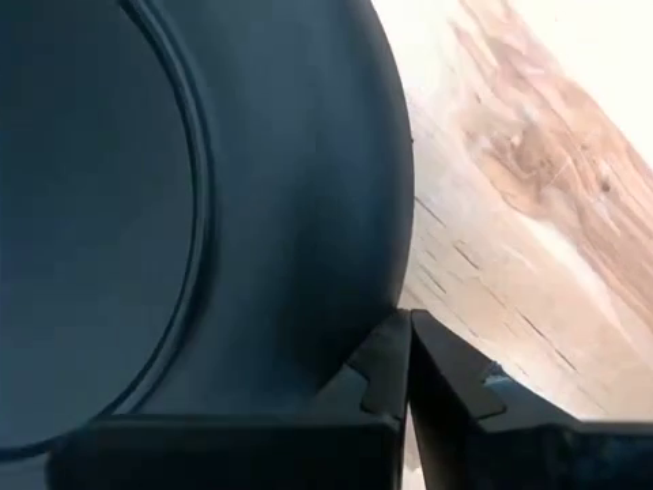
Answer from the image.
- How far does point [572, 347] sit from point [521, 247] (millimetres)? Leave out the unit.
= 40
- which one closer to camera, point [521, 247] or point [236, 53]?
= point [236, 53]
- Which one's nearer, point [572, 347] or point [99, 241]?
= point [99, 241]
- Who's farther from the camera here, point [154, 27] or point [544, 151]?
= point [544, 151]
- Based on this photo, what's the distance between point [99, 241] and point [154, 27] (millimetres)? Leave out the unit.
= 55
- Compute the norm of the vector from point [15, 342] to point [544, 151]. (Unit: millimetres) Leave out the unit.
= 172
